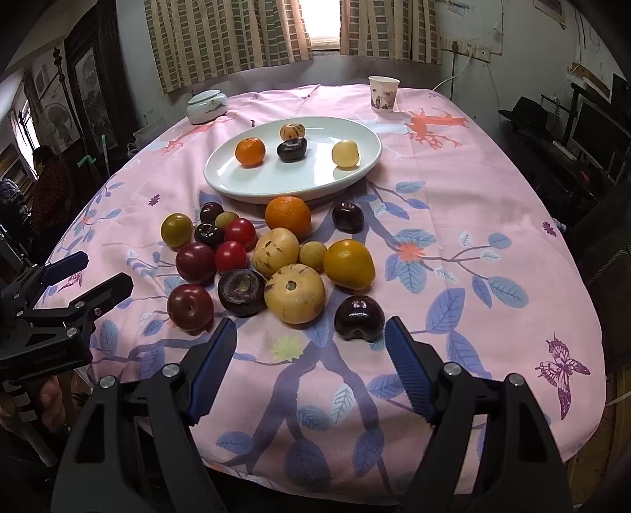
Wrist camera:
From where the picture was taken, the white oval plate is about 31 centimetres away.
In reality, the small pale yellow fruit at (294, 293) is 4 centimetres wide.
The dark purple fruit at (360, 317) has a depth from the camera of 16 centimetres.
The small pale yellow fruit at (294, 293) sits 17 centimetres from the camera.
